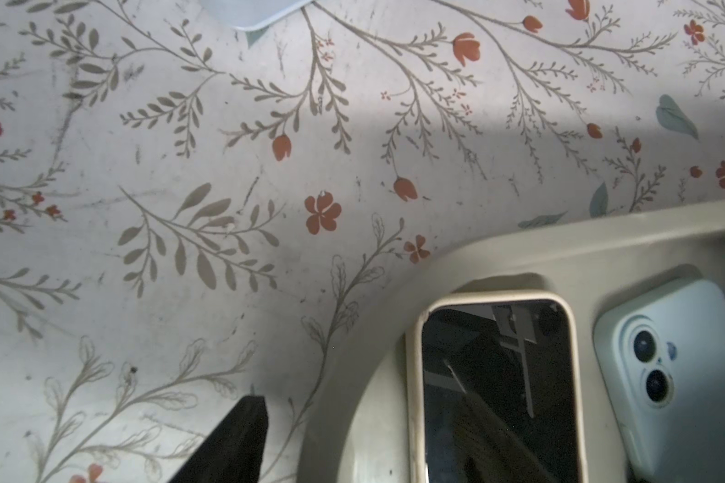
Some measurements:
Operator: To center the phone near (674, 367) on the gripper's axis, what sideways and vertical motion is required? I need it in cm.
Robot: right 15.0 and down 2.8
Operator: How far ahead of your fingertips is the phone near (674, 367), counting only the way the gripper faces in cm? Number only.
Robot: 4.0
